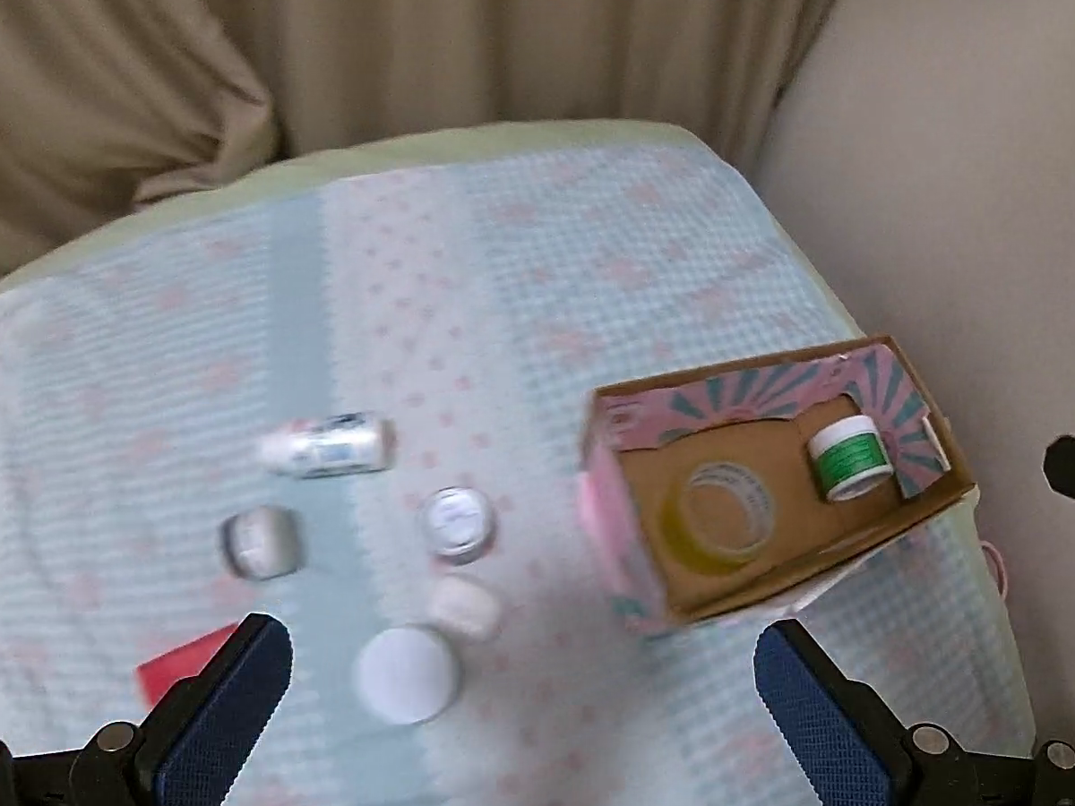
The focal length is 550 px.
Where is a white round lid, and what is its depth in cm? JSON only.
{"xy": [406, 673], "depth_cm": 38.8}
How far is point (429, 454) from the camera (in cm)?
49.4
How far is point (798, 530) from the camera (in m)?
0.471
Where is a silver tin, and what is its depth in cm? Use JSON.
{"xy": [262, 541], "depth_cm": 41.3}
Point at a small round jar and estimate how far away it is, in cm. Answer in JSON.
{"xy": [460, 525], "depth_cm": 44.7}
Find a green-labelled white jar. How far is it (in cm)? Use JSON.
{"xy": [851, 458], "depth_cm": 42.3}
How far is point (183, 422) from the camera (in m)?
0.490
